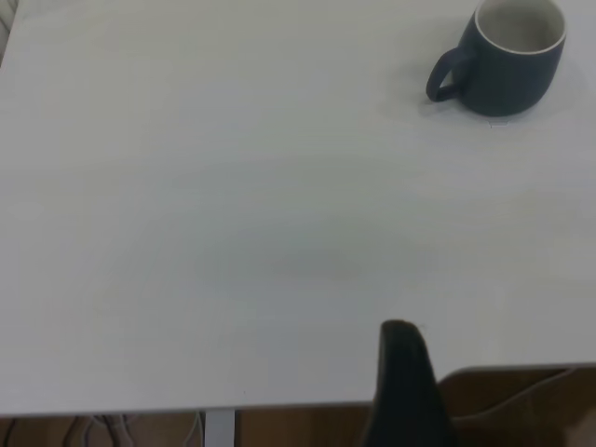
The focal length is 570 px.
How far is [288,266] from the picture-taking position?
1.624ft

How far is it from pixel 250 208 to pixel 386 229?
0.125 metres

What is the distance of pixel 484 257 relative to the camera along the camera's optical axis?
495 mm

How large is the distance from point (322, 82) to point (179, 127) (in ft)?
0.500

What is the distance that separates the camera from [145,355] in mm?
462

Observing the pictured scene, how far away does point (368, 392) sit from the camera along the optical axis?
0.096m

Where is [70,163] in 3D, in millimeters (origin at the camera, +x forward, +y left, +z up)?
(550, 224, 64)

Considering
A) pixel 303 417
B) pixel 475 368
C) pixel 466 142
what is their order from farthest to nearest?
pixel 303 417
pixel 466 142
pixel 475 368

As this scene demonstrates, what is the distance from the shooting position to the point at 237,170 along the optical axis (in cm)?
54.2

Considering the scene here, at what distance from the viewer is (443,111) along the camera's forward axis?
1.860 ft

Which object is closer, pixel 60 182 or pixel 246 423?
pixel 60 182

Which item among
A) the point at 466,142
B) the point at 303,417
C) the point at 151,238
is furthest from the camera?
the point at 303,417

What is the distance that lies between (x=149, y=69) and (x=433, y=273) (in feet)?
1.179

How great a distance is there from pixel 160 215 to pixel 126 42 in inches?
8.68

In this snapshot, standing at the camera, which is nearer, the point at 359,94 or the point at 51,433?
the point at 359,94

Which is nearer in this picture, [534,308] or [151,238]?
[534,308]

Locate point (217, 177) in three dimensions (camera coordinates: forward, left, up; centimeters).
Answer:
(53.9, 8.2, 5.0)

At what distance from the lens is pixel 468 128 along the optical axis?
21.93 inches

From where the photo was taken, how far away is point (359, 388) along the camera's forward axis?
0.097 m

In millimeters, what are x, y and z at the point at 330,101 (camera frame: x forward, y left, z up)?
(576, -26, 131)

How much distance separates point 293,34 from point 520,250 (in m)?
0.325

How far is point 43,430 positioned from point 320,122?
0.991 meters

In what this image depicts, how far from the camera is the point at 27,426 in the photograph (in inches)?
47.28
